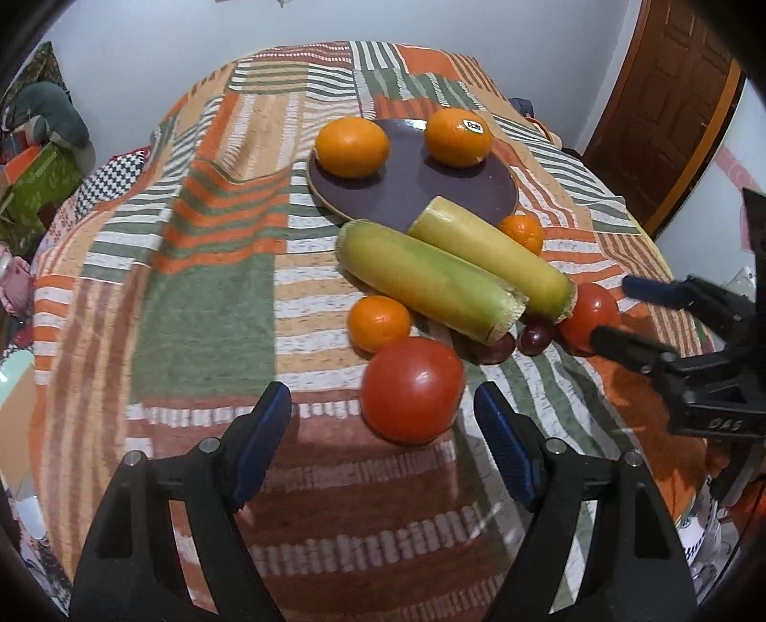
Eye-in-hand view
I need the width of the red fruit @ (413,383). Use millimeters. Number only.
43

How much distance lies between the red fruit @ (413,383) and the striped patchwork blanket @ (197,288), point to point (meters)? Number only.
0.158

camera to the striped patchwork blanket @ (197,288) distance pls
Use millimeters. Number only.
174

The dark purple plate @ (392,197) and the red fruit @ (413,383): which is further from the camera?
dark purple plate

